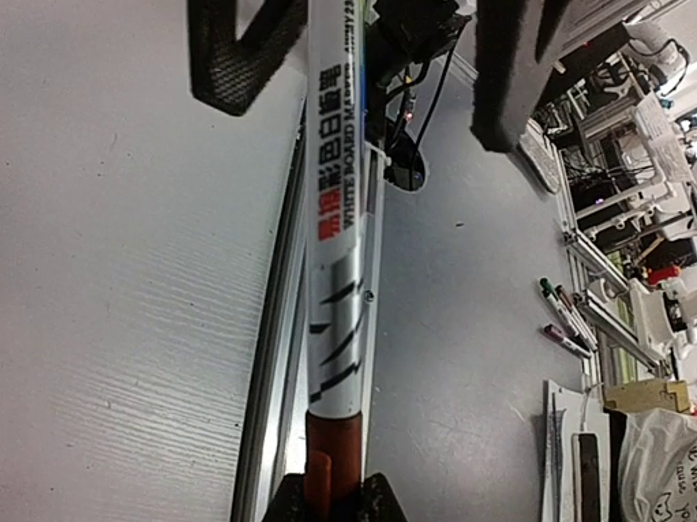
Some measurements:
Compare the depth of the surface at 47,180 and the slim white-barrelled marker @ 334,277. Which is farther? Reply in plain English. Probably the surface at 47,180.
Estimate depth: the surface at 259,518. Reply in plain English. I'd say 0.267 m.
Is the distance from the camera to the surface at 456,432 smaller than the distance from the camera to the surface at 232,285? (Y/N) N
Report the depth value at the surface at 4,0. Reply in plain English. 0.266 m.
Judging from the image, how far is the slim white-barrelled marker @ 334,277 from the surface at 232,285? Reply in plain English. Roughly 0.272 m in a straight line.
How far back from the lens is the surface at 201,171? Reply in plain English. It's roughly 0.347 m from the lens.
